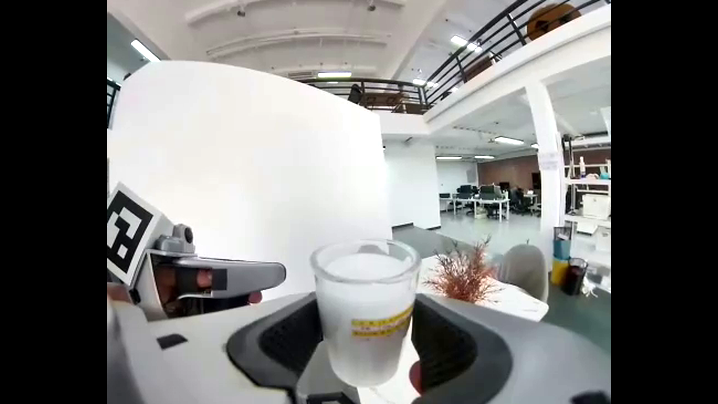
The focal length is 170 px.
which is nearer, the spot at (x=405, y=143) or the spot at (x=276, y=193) the spot at (x=276, y=193)
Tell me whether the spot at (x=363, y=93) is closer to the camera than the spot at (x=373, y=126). no
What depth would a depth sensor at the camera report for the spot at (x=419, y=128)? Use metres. 3.52 m
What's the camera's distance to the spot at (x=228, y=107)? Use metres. 1.37 m
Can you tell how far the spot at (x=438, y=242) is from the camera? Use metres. 3.17 m
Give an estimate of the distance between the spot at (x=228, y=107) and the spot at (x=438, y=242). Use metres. 3.93 m
